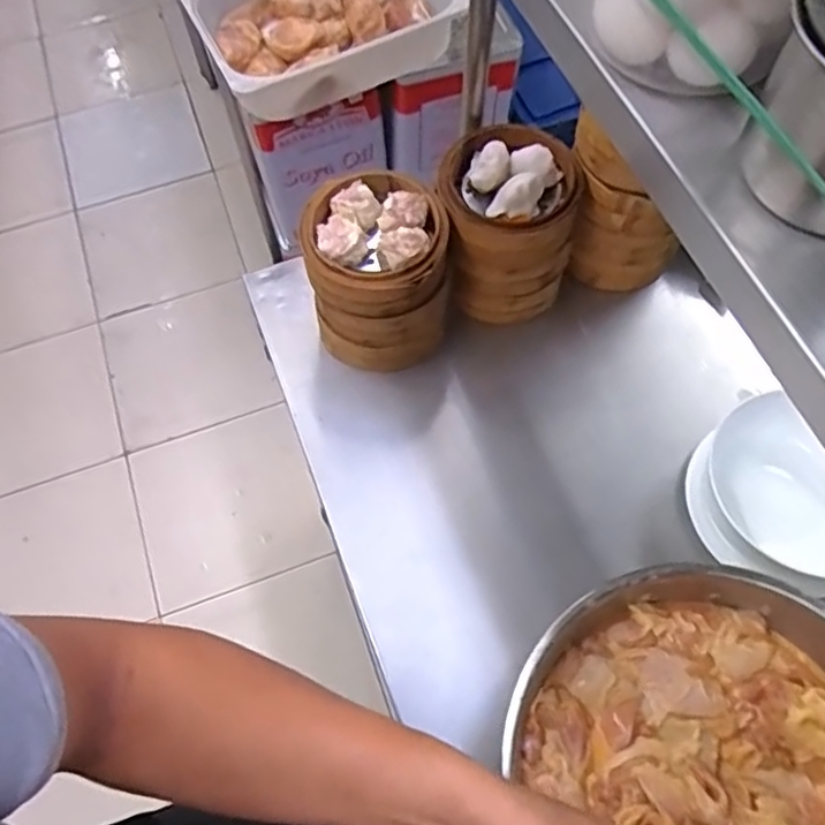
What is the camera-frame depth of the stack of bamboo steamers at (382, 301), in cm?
77.8
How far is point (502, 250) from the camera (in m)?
0.733
